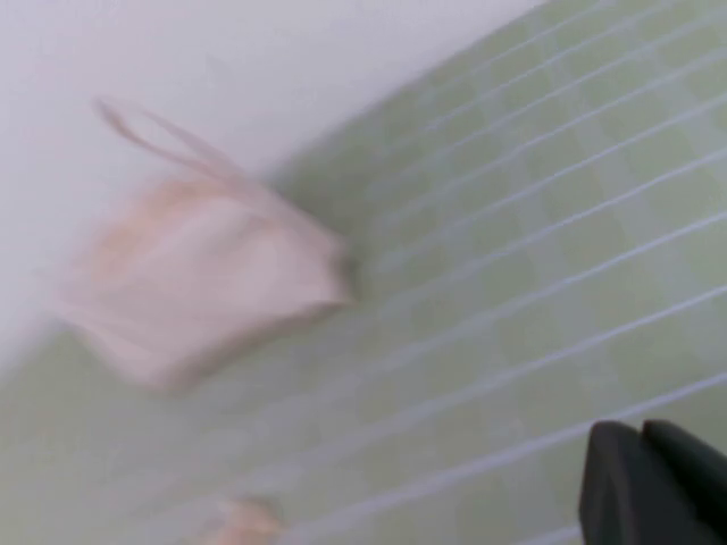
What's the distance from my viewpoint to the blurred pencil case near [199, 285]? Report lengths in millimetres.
Roughly 416 millimetres.
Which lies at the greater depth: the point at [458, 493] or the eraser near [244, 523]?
The eraser near [244, 523].
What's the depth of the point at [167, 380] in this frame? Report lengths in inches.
Roughly 19.6 inches.
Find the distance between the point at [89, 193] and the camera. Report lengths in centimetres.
Roughly 64.0 centimetres.
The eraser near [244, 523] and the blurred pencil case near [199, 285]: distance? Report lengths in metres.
Roughly 0.140 metres.
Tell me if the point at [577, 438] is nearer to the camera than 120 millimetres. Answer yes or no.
No.
